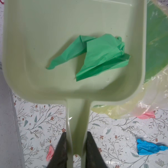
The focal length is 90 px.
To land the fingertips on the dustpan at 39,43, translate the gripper 37 mm left, 78 mm up and 48 mm forward.
